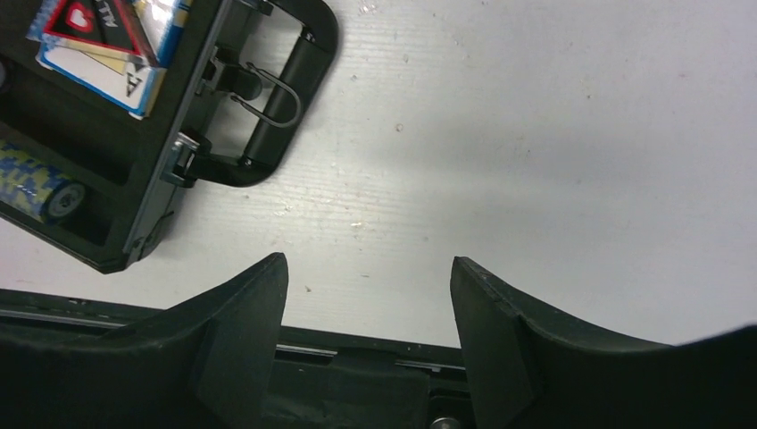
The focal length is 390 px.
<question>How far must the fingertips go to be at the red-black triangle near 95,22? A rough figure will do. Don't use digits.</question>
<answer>Two hundred two millimetres</answer>
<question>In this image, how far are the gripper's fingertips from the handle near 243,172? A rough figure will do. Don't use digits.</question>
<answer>One hundred sixty millimetres</answer>
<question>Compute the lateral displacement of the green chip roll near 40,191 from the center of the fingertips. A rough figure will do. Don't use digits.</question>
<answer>Left: two hundred ten millimetres</answer>
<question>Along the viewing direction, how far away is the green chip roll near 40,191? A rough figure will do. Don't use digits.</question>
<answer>Two hundred forty-three millimetres</answer>
